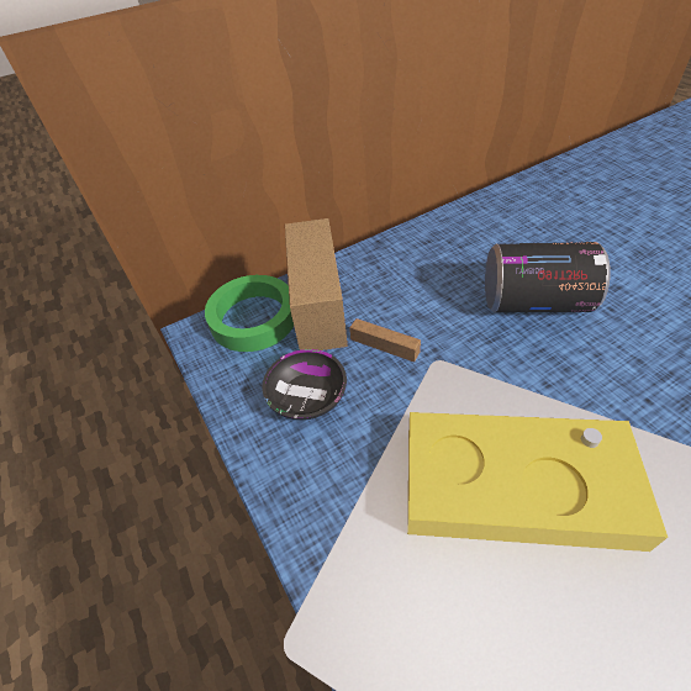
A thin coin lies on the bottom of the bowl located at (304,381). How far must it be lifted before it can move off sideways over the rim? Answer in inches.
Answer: 0.7 inches
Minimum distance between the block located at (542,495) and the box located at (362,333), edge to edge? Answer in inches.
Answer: 3.2 inches
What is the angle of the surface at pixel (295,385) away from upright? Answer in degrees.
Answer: 89 degrees
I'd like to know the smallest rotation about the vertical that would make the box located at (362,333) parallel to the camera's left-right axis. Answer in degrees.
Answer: 29 degrees
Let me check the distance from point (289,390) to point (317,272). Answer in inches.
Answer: 4.9 inches
